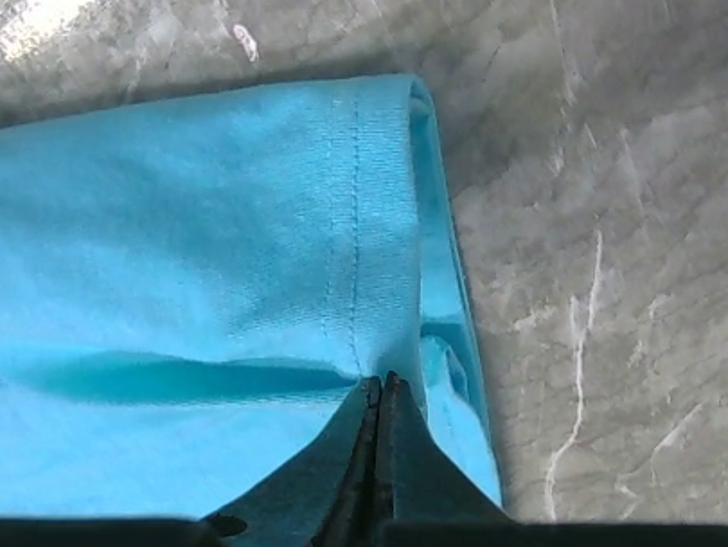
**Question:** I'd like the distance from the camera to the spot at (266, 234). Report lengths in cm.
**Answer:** 17.5

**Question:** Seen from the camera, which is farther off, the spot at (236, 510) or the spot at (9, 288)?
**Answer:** spot at (9, 288)

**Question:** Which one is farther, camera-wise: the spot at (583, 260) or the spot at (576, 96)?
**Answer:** spot at (583, 260)

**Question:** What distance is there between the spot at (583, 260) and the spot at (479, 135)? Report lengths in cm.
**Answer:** 4.6

